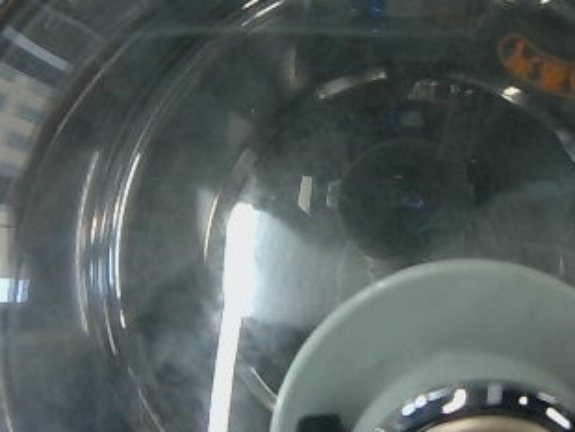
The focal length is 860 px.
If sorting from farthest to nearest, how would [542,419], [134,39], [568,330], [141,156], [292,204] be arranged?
[292,204] > [141,156] > [134,39] > [568,330] > [542,419]

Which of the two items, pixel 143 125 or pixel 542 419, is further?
pixel 143 125

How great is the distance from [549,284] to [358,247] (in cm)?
9.9

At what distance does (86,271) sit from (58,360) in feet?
0.072

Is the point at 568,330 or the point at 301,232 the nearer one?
the point at 568,330

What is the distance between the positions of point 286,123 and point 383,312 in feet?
0.287

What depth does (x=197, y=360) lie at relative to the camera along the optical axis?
0.243 m

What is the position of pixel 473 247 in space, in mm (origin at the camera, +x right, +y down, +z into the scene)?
(56, 10, 256)

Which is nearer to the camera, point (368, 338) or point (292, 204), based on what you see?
point (368, 338)

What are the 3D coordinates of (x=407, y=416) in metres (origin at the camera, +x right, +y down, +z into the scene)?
(0.019, 0.032, 0.139)

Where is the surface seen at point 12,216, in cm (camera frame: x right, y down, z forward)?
(-6.1, 0.0, 20.4)

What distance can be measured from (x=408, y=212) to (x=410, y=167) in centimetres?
1.4

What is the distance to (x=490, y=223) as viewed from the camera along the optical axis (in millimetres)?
254

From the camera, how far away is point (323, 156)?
0.790 feet

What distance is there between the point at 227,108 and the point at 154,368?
7.2cm

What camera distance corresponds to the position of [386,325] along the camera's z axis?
0.519ft

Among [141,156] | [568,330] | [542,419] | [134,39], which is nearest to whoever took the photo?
[542,419]

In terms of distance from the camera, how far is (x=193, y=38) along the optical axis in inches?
8.22

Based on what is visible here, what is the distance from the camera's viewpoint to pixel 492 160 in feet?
0.806

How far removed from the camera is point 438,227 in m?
0.253

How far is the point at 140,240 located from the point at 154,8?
0.063 metres

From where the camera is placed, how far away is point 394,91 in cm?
23.3

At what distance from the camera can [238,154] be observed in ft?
0.770
